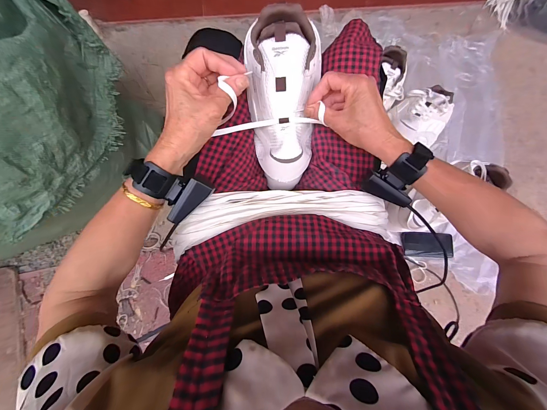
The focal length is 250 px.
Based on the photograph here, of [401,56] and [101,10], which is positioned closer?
[401,56]

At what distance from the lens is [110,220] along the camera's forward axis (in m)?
0.286

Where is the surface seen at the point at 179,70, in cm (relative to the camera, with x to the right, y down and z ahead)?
(-10.3, -14.8, 27.7)

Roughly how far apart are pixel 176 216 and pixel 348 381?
0.263 metres

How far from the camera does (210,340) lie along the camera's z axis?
7.76 inches

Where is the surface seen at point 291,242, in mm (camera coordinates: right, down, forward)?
(23, 48, 317)

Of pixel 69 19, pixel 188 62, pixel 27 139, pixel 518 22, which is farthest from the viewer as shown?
pixel 518 22

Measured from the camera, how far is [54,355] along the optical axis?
0.217 meters

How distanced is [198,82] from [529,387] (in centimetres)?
39.4

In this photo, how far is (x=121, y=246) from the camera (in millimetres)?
296

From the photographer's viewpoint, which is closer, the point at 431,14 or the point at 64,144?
the point at 64,144

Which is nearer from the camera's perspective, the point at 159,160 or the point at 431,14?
the point at 159,160

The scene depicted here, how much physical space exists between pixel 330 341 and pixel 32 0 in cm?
69.8

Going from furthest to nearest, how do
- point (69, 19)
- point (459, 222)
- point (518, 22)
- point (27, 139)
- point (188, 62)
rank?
point (518, 22), point (69, 19), point (27, 139), point (459, 222), point (188, 62)

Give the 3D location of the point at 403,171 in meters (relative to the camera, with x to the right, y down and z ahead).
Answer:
(0.167, -0.043, 0.317)

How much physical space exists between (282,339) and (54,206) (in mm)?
550

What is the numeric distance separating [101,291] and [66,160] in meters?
0.339

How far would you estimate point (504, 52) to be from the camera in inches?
35.05

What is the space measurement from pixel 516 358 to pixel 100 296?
1.317 feet

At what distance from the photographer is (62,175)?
489 mm

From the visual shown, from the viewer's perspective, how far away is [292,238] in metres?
0.318

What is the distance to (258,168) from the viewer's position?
1.430ft

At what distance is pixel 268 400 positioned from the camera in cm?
15.1
